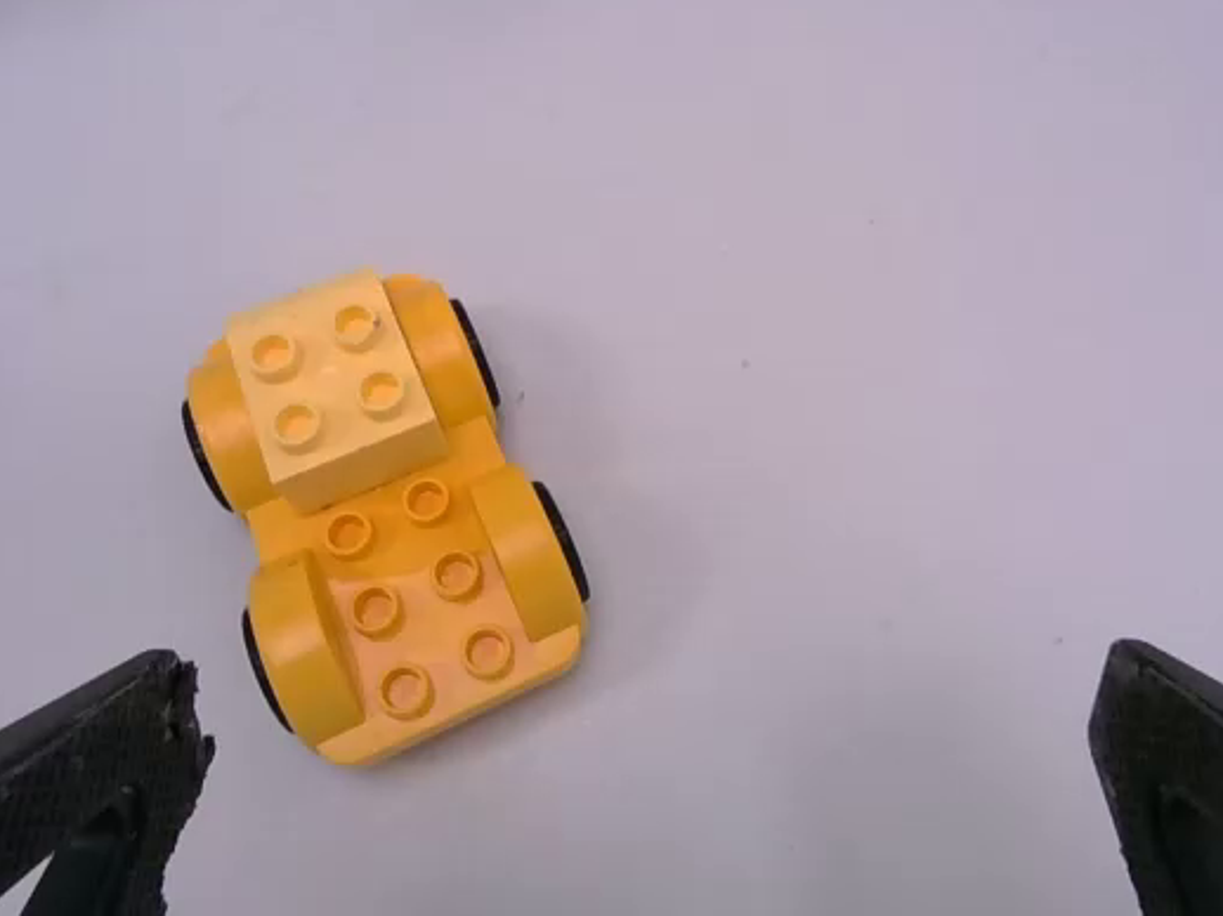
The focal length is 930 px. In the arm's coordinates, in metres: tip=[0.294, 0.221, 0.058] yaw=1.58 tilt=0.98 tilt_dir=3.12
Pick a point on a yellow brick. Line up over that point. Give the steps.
Yellow brick: pixel (336, 395)
Spot straight below the gripper: (626, 792)
Gap right in the image ≈ -0.055 m
Gap up in the image ≈ 0.065 m
Image right, in the arm's axes = (cos(yaw), sin(yaw)) = (cos(1.58), sin(1.58)) = (-0.009, 1.000)
Image up, in the arm's axes = (-sin(yaw), cos(yaw)) = (-1.000, -0.009)
Move = gap right × image right + gap up × image up = -0.055 × (-0.009, 1.000) + 0.065 × (-1.000, -0.009) = (-0.065, -0.056) m
New position = tip + move = (0.294, 0.221) + (-0.065, -0.056) = (0.229, 0.165) m
Length of the move = √((-0.065)² + (-0.056)²) = 0.086 m
Lined up to begin with (within 0.02 m)? 0.086 ≥ 0.02, so no
